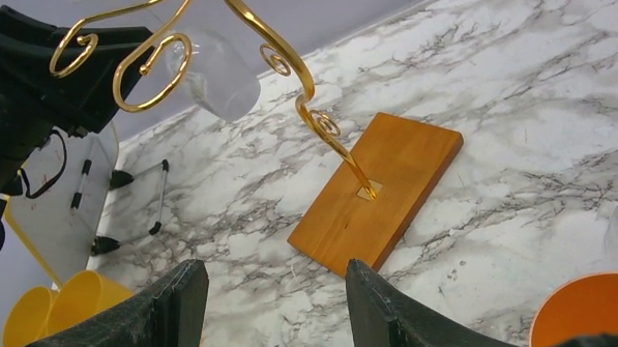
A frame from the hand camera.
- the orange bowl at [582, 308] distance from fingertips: 17.8cm
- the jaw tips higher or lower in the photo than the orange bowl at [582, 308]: higher
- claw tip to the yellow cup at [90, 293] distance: 38.6cm
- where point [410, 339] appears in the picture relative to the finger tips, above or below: below
